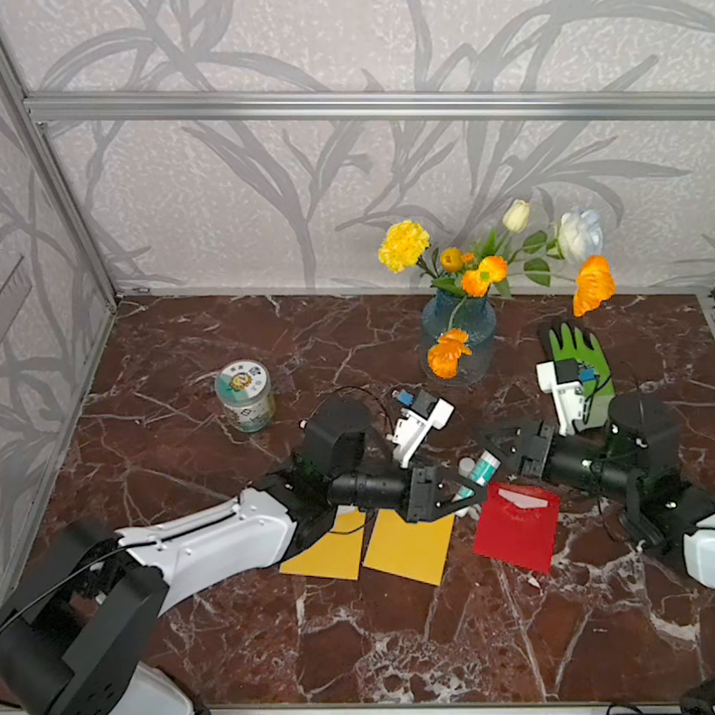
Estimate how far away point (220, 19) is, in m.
0.89
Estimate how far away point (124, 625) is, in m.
0.44
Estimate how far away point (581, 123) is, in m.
1.02
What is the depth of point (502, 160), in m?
1.06
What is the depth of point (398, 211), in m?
1.14
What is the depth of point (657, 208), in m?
1.14
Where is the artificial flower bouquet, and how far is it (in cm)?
(576, 251), 83.2 cm
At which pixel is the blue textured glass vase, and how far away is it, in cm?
(475, 315), 101.4 cm
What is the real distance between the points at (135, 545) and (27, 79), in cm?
78.0
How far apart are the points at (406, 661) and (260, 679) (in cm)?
18.5
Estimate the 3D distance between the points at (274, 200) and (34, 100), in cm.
38.1
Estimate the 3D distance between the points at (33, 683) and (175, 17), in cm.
81.7
